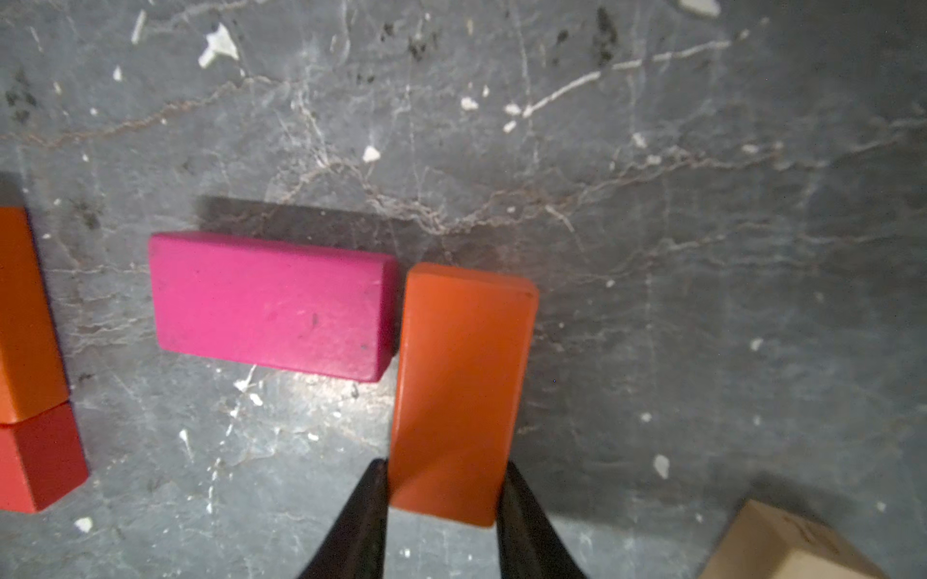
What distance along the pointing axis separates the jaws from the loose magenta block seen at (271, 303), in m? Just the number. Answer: 0.007
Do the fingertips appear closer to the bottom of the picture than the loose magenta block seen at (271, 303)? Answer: yes
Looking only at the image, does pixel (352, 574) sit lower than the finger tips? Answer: yes
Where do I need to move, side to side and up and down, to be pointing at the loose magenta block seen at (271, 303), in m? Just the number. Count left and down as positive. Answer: 0.044, -0.049
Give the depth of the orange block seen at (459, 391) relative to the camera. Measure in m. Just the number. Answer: 0.076
